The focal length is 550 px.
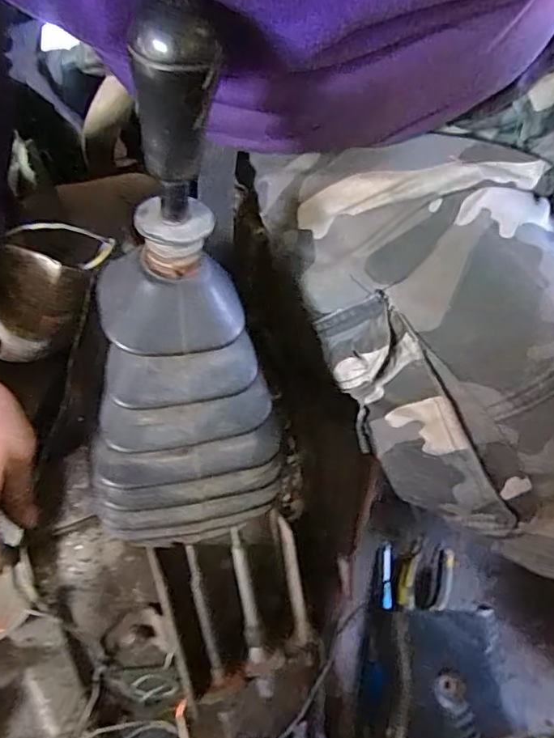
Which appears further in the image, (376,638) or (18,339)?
(376,638)

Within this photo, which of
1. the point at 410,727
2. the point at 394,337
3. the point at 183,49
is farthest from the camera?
the point at 410,727

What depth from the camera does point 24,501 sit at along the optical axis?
0.34 metres

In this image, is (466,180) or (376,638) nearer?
(466,180)

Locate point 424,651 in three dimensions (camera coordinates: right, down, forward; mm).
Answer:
(131, 257, 532)

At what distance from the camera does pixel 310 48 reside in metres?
0.25

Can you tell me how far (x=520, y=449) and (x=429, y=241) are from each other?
142 millimetres

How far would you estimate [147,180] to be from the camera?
599 mm

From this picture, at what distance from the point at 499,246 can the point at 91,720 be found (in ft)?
1.53

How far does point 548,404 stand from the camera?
34.9 cm

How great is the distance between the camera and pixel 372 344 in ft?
1.23

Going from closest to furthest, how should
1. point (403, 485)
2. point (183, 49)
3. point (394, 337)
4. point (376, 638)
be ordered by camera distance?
1. point (183, 49)
2. point (394, 337)
3. point (403, 485)
4. point (376, 638)

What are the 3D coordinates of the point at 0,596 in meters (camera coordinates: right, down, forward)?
(-0.195, 0.160, 0.379)

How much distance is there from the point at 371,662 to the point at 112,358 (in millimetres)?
442

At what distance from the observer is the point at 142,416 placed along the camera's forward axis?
335 millimetres

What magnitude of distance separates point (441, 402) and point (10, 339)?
11.91 inches

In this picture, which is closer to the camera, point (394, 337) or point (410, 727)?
point (394, 337)

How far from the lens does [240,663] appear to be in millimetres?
431

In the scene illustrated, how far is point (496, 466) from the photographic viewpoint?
36.3 centimetres

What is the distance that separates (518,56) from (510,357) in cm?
18.3

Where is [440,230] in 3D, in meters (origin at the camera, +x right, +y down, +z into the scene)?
(0.106, -0.092, 0.372)

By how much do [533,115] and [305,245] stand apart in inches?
7.20

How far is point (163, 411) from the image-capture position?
1.104 feet
